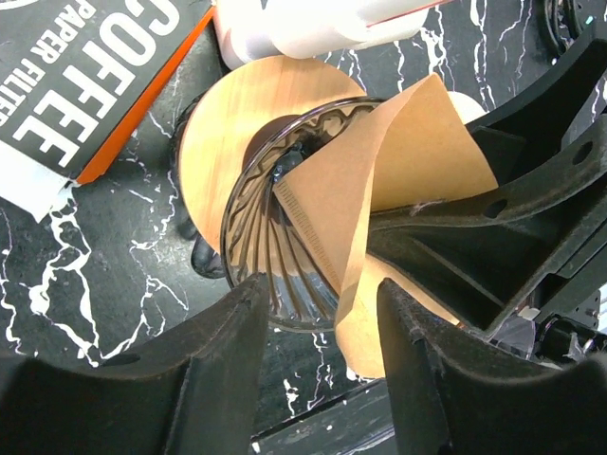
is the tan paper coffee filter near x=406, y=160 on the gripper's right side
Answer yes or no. Yes.
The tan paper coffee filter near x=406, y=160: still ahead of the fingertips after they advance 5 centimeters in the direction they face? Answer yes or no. No.
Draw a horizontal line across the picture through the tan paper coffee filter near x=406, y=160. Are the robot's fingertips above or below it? Below.
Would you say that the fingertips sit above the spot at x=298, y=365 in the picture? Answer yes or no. Yes.
